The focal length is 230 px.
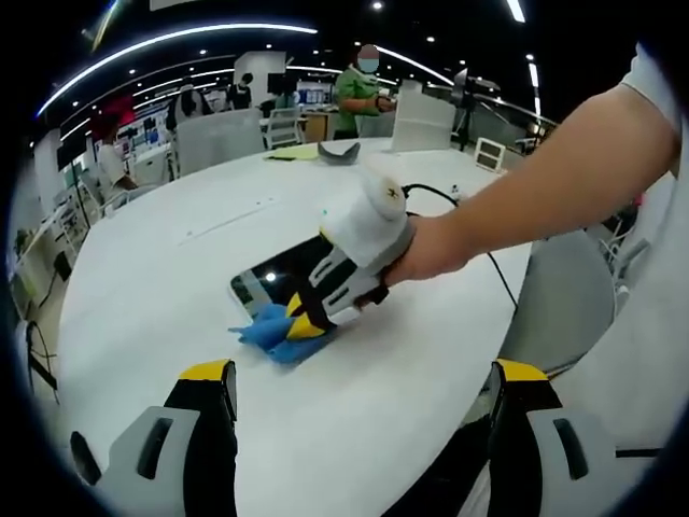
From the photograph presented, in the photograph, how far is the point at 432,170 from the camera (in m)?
0.915

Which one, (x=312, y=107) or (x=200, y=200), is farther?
(x=312, y=107)

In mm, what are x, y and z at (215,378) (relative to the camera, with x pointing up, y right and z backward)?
(-51, -63, -78)

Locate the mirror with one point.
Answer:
[282,271]

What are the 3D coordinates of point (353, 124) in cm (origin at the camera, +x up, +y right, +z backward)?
(100.9, -3.0, -142.5)

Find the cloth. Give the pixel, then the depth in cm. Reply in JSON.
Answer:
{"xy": [278, 334], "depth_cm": 24.3}

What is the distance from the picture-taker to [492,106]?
14.379 ft

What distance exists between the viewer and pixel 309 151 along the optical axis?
993mm

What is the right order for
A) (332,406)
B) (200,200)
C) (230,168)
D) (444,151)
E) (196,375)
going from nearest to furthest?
(196,375), (332,406), (200,200), (230,168), (444,151)

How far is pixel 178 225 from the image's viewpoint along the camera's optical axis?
1.482ft

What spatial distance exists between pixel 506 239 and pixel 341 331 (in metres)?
0.225

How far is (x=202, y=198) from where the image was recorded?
1.869 feet

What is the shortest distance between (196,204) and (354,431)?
27.22 inches

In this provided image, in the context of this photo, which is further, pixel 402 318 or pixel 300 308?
pixel 402 318

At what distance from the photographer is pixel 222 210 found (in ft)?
1.689

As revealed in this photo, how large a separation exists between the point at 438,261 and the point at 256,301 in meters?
0.250

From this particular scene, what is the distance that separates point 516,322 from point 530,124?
663.8cm

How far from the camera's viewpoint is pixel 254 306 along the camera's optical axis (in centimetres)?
29.9

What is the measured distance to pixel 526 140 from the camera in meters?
3.540
